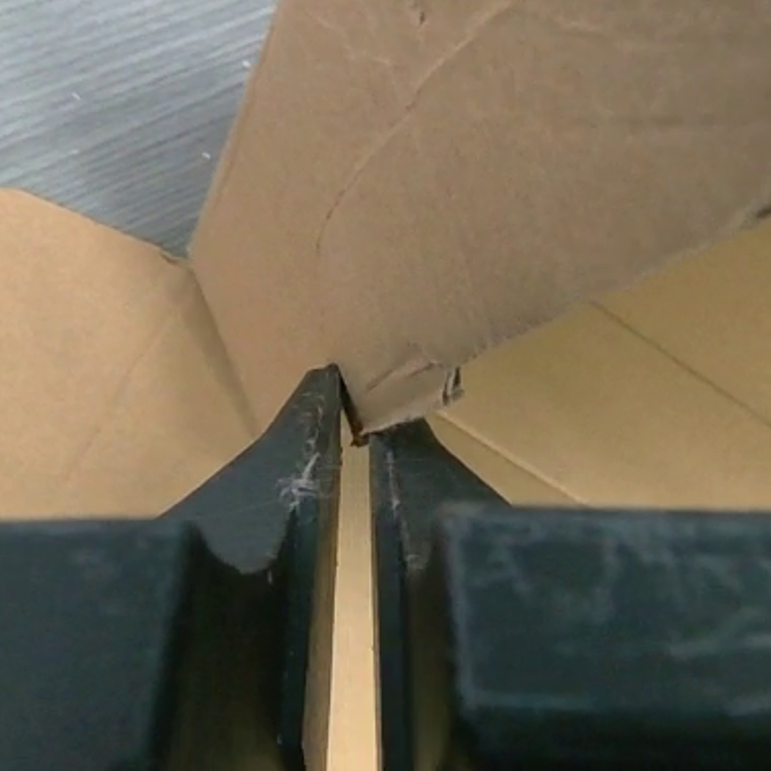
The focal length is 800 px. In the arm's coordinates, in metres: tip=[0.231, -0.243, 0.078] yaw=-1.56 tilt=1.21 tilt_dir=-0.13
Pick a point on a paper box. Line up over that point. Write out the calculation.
Paper box: pixel (582, 35)
Spot straight below the gripper: (345, 386)
Offset right in the picture ≈ -0.004 m
Offset up in the picture ≈ 0.023 m
Picture right, in the arm's axes = (cos(yaw), sin(yaw)) = (cos(-1.56), sin(-1.56)) = (0.011, -1.000)
Picture up, in the arm's axes = (-sin(yaw), cos(yaw)) = (1.000, 0.011)
Move = offset right · picture right + offset up · picture up = -0.004 · (0.011, -1.000) + 0.023 · (1.000, 0.011) = (0.023, 0.004) m
Goal = tip + move = (0.231, -0.243) + (0.023, 0.004) = (0.254, -0.239) m
Length of the move = √(0.023² + 0.004²) = 0.023 m
Lined up to begin with (within 0.02 m)? 0.023 ≥ 0.02, so no
